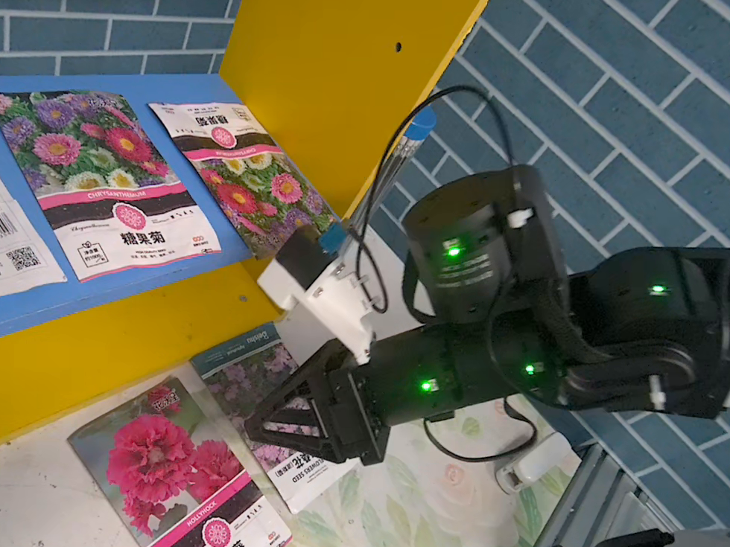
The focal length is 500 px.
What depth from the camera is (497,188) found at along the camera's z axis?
273 mm

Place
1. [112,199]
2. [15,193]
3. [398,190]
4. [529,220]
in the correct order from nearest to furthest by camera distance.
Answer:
[529,220] → [15,193] → [112,199] → [398,190]

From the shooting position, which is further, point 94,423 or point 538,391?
point 94,423

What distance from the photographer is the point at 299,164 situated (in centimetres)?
50.1

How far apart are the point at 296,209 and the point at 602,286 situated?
0.250 m

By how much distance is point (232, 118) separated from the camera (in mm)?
491

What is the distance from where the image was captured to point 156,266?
12.84 inches

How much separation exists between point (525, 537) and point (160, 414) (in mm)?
418

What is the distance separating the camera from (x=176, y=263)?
13.42 inches

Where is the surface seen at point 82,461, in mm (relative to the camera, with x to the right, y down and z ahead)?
(-221, 137, 342)

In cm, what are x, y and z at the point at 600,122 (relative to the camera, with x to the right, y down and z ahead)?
(25.3, -15.0, 67.8)

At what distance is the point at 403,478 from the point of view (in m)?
0.514

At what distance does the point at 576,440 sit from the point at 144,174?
0.673m

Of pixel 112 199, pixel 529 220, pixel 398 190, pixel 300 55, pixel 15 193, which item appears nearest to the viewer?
pixel 529 220

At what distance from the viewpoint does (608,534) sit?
2.077 ft

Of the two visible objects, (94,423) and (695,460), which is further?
(695,460)

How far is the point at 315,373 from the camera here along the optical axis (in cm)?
33.7

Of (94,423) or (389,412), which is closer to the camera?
(389,412)

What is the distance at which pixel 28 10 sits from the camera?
0.523m

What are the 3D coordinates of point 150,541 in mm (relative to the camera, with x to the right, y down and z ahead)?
(-163, 191, 335)

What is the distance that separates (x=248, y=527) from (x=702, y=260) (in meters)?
0.341

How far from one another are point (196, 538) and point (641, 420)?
0.599 m

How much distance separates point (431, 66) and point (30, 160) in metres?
0.294
